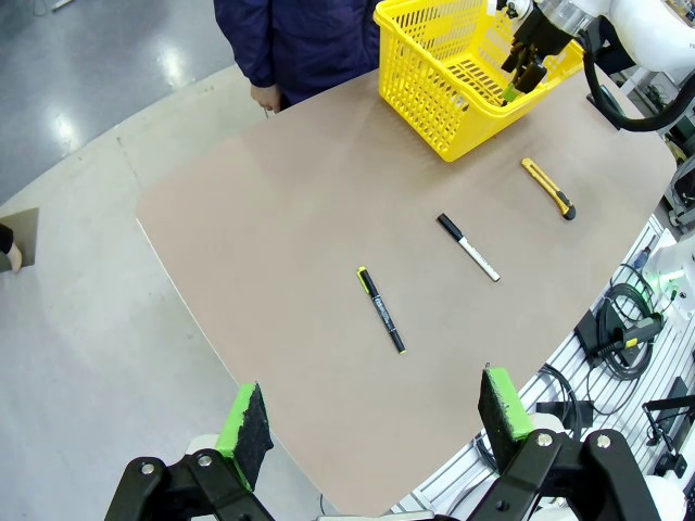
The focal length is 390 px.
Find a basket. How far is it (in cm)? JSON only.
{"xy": [445, 51], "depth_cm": 69.4}
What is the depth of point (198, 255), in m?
0.54
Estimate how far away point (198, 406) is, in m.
1.26
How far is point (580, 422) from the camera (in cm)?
65.3
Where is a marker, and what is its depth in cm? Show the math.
Pixel: (445, 221)
Endpoints: (439, 215), (498, 279)
Apparent size = √((498 - 439)² + (279 - 215)²) = 87 px
True size ≈ 13.7 cm
Depth = focal length × true size / apparent size = 390 × 13.7 / 87 = 61.4 cm
